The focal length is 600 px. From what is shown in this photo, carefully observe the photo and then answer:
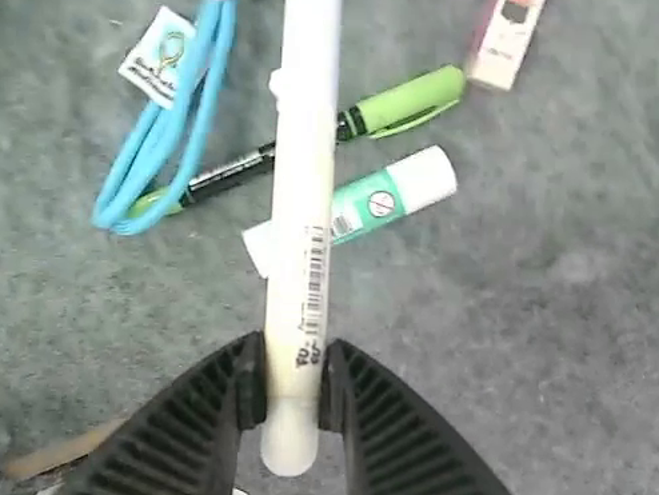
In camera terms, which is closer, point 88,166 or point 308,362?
point 308,362

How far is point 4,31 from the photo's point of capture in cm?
22.0

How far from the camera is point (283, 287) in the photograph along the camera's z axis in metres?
0.135

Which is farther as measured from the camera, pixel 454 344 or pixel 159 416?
pixel 454 344

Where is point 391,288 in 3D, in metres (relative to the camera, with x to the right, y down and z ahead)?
(0.025, 0.017, 0.246)

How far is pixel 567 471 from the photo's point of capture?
26.6 cm

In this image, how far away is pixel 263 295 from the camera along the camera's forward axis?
0.242 metres

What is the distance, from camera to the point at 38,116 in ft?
0.739

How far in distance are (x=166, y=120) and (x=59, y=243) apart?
63 millimetres

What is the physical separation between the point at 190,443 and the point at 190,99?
15.4 centimetres

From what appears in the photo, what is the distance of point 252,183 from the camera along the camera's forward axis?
0.235 metres

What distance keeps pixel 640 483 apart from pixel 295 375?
0.216 m

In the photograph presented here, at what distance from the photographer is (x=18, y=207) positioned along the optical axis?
0.230 m

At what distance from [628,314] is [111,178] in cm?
21.8

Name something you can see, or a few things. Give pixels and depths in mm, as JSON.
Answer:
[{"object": "green marker", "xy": [363, 120], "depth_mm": 224}, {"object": "pink eraser", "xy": [516, 8], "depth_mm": 221}, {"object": "white pen", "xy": [303, 180], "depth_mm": 136}, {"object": "green-and-white glue stick", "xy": [383, 198], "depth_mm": 221}]

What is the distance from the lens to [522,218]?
245 millimetres

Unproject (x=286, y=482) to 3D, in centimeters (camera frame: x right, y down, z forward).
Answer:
(-1.9, 10.1, 25.7)

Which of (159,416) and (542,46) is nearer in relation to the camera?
(159,416)
